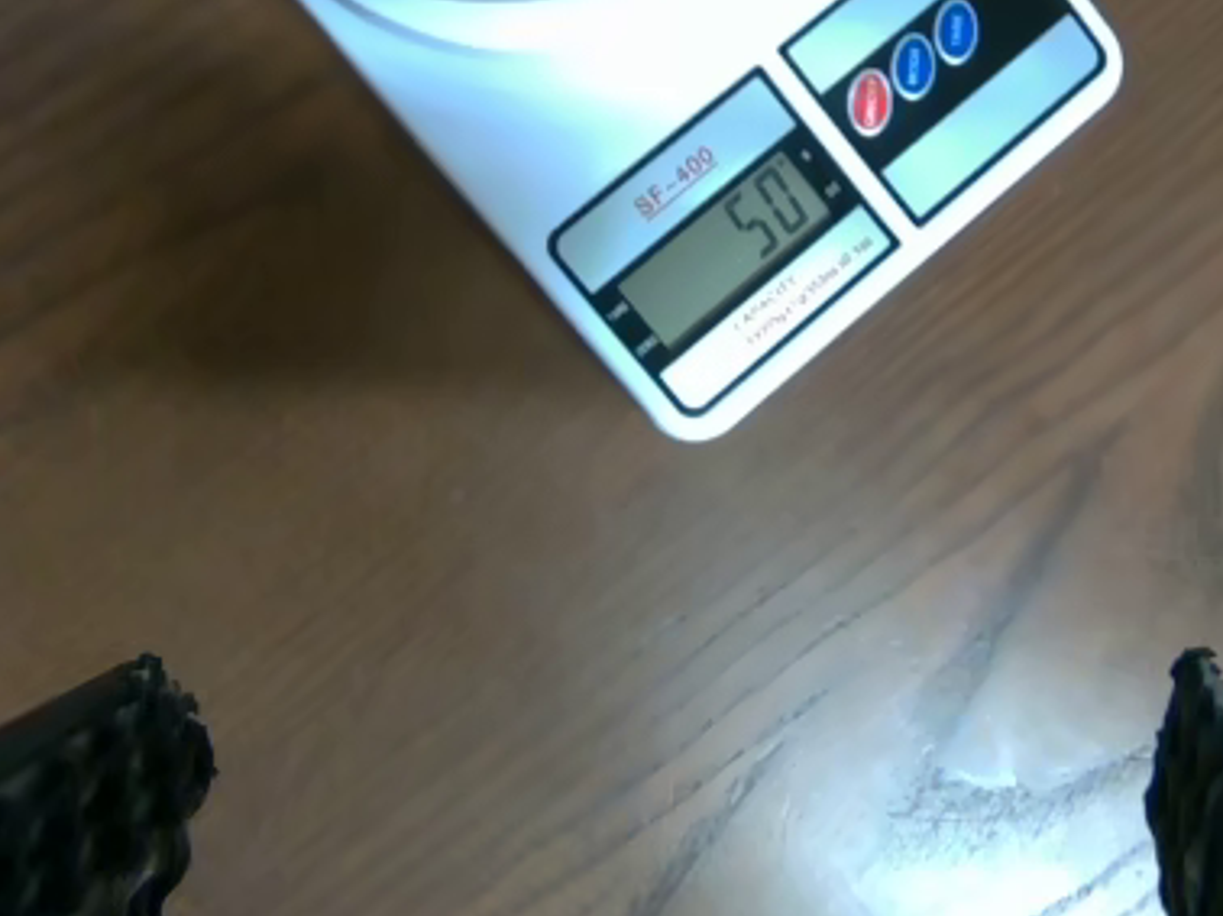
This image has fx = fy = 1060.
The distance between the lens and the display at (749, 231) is 0.252 metres.
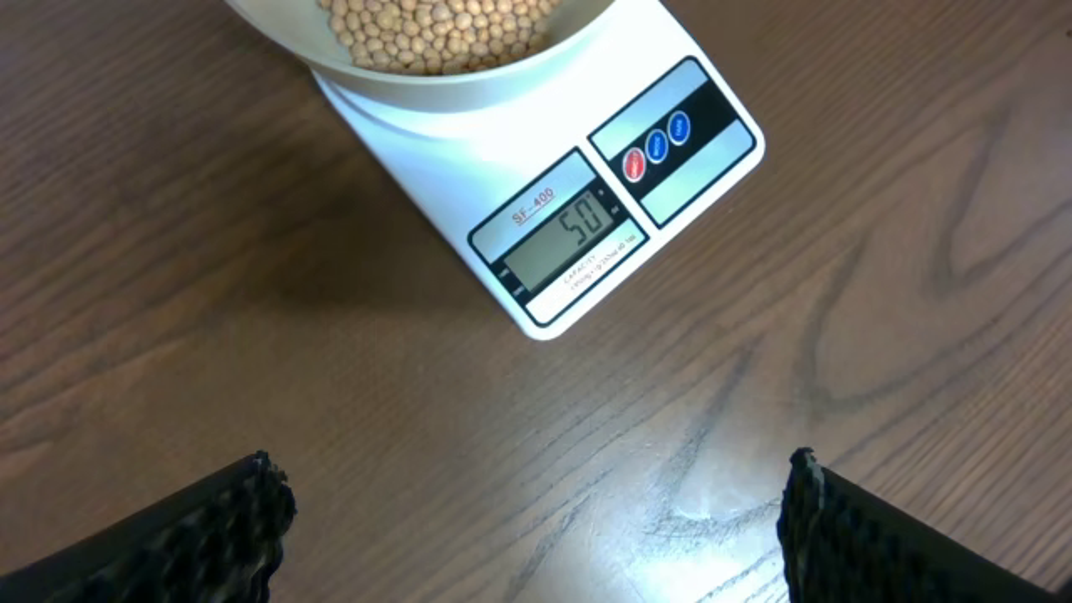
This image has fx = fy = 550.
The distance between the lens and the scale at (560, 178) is 0.252 metres.
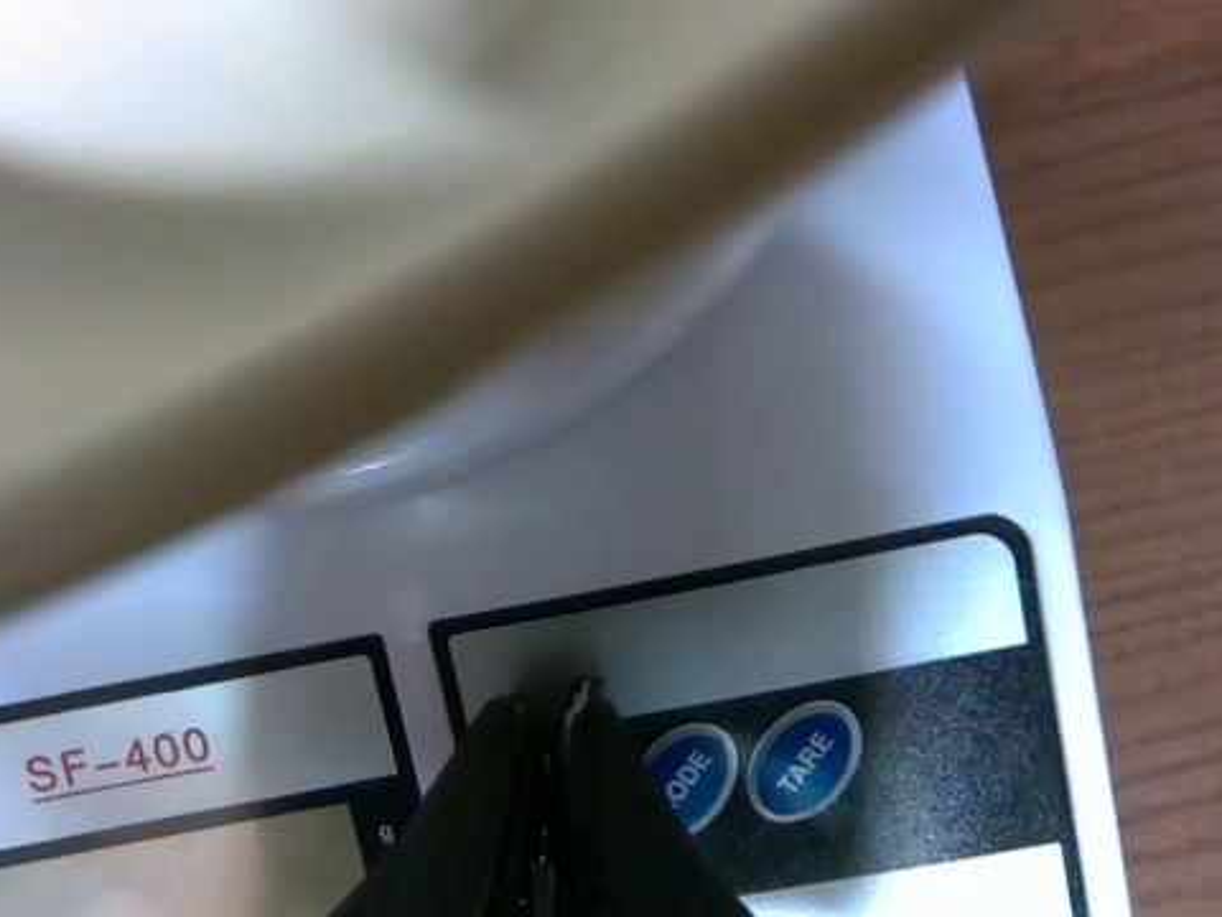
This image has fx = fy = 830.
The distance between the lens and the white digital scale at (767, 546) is 0.093 metres.
